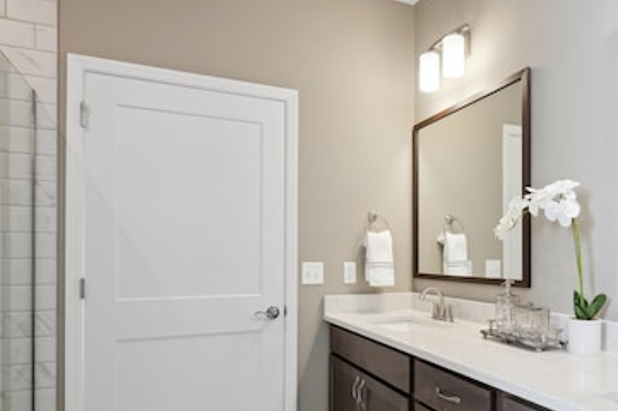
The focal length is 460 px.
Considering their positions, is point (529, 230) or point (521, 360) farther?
point (529, 230)

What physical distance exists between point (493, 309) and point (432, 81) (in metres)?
1.25

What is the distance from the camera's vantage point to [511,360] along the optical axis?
4.46 ft

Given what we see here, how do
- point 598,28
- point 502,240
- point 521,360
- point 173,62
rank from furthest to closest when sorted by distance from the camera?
point 173,62
point 502,240
point 598,28
point 521,360

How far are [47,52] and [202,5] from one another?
72 cm

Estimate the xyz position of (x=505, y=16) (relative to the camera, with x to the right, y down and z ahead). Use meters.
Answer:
(0.89, -0.83, 2.09)

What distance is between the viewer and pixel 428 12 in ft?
8.90

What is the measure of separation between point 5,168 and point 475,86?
2049mm

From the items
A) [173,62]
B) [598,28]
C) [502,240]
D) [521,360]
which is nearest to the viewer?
[521,360]

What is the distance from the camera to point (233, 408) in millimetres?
2275

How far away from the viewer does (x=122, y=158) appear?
7.42 ft

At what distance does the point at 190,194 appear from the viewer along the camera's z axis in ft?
7.67

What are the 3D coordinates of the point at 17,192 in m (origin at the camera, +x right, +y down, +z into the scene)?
(-1.15, -0.03, 2.06)

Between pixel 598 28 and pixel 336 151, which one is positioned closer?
pixel 598 28

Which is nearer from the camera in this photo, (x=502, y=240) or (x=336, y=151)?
(x=502, y=240)

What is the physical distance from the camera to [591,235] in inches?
60.8

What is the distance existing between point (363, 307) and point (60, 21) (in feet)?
6.34

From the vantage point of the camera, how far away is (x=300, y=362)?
7.89 feet

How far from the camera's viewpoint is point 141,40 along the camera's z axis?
7.75 feet

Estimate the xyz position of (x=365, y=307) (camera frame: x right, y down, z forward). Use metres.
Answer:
(0.33, 0.58, 2.54)

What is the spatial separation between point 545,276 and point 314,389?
4.42ft

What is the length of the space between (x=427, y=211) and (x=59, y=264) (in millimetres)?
1799

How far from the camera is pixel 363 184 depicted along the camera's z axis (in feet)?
8.62
